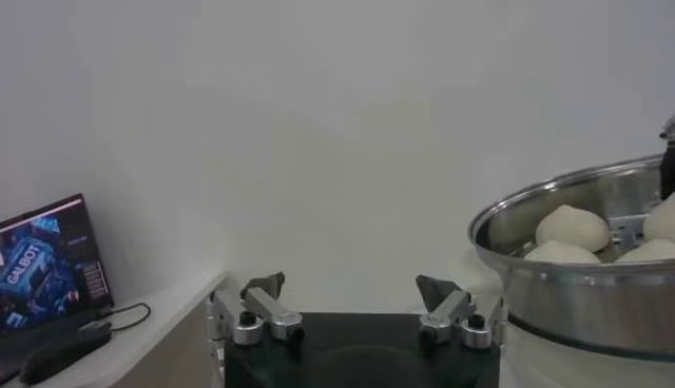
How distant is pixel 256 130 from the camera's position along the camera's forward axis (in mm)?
680

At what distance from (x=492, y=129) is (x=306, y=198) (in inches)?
14.77

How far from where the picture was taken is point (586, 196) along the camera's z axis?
453mm

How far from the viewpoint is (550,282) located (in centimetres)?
27.1

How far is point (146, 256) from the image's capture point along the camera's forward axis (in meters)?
0.739

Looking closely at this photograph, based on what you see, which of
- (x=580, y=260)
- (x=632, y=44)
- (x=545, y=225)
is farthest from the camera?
(x=632, y=44)

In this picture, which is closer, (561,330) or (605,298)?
(605,298)

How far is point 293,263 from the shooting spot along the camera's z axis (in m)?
0.714

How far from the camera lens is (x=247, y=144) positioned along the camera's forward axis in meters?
0.685

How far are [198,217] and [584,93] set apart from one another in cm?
77.1

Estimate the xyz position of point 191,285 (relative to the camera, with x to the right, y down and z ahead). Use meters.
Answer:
(-0.292, 0.171, 0.694)

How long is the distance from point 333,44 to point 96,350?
2.061 ft

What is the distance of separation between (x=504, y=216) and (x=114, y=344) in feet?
1.900

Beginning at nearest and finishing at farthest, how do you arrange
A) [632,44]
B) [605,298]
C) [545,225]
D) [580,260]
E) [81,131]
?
[605,298]
[580,260]
[545,225]
[632,44]
[81,131]

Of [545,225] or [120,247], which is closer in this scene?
[545,225]

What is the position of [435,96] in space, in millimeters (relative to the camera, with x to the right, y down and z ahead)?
(180, -191, 643)

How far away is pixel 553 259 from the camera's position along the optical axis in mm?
334

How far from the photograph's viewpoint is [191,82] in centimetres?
67.7

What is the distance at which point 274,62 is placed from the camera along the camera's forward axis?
0.658 metres

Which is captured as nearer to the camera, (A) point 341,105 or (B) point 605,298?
(B) point 605,298

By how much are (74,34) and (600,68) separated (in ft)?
3.262

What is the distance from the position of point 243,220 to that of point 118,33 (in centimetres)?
44.0

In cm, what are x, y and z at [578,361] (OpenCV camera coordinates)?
(19.6, 13.1, 28.0)
